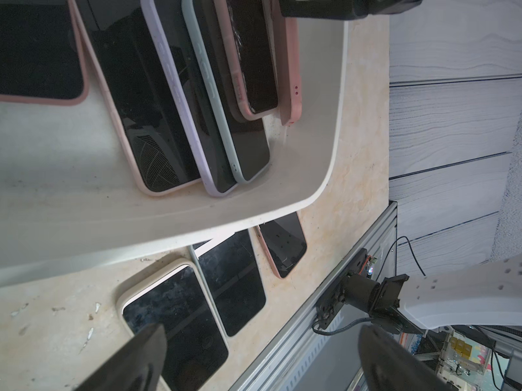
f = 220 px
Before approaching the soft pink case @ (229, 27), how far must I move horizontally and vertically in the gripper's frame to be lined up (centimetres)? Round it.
Left by 2 cm / up by 13 cm

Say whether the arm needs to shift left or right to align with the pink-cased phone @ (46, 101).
Left

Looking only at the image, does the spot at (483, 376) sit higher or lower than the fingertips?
Lower

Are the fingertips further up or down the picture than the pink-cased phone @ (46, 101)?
Down

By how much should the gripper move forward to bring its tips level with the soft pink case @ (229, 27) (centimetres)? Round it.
About 16 cm

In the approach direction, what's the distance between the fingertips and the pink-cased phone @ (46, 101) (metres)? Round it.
About 0.09 m

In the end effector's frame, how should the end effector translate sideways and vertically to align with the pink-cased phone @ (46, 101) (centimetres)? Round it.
Left by 13 cm / up by 8 cm

